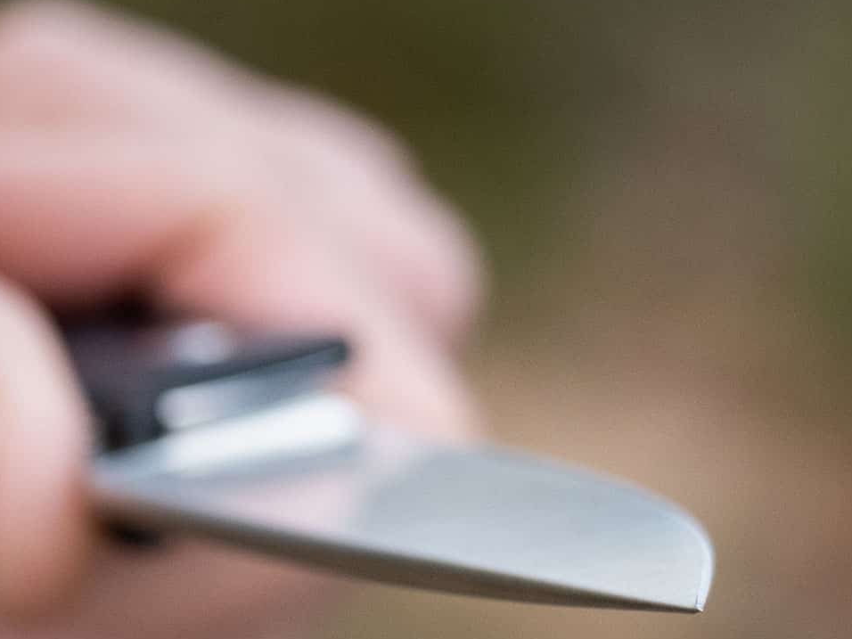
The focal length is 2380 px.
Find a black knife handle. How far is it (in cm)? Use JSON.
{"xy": [190, 371], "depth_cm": 17.0}
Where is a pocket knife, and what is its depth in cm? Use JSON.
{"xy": [358, 479], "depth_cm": 15.7}
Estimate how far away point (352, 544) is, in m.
0.143
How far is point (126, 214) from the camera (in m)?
0.215
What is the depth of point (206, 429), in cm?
16.7
